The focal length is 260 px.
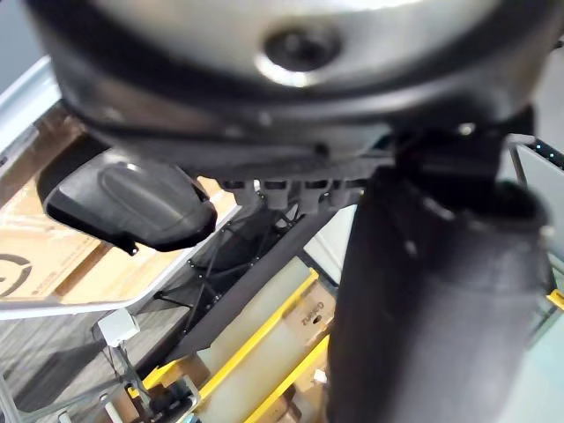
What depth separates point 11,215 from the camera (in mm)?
289

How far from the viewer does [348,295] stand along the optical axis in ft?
0.213

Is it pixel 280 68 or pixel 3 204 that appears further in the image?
pixel 3 204

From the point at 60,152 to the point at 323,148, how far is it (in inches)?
13.06

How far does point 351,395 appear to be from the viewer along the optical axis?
2.54 inches

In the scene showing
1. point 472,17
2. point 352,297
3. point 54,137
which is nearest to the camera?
point 472,17

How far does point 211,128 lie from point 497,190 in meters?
0.056

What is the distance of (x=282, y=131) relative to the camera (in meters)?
0.051

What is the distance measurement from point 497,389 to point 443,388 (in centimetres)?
1.1

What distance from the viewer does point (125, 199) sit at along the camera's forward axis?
1.177 feet

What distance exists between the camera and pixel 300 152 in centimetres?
5.7

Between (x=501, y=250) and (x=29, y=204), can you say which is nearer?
(x=501, y=250)

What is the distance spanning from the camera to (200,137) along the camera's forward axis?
5.3cm

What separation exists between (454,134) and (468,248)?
0.023m

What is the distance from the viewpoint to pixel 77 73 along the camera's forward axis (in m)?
0.046

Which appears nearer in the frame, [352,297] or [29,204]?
[352,297]

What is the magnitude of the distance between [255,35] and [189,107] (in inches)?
0.65

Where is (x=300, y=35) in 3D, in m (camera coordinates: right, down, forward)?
(0.001, -0.030, 0.042)

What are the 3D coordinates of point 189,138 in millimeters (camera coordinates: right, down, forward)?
(-21, -18, 53)

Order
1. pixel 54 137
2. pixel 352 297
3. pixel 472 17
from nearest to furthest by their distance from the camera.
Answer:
1. pixel 472 17
2. pixel 352 297
3. pixel 54 137

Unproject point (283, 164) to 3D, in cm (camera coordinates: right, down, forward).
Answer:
(-0.2, -1.4, 6.2)

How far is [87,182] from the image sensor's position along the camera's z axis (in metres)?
0.303

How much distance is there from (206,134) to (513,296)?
0.205ft
